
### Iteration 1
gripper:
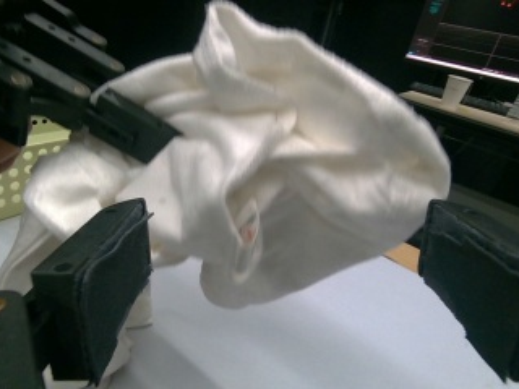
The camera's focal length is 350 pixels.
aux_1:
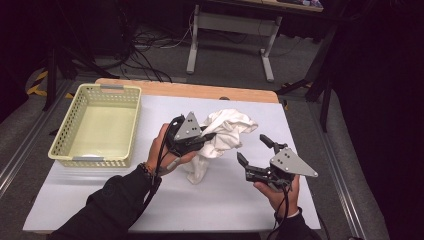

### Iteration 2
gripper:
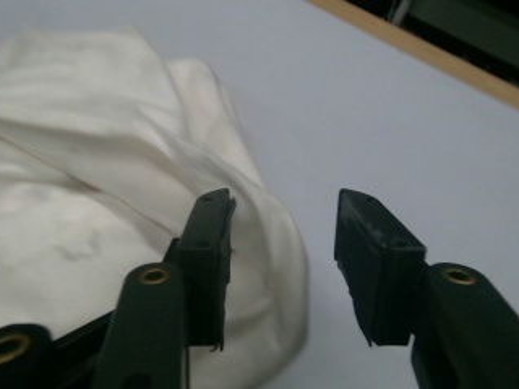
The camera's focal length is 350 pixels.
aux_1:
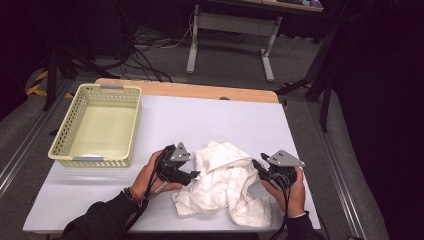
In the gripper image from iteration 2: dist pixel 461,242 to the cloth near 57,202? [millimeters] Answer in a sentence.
My estimate is 225 mm.
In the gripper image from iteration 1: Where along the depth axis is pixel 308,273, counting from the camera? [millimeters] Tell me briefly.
Looks like 186 mm.
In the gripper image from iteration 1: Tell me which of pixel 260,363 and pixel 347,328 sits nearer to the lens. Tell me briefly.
Should be pixel 260,363.
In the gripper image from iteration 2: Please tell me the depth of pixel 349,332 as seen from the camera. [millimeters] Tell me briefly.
About 167 mm.
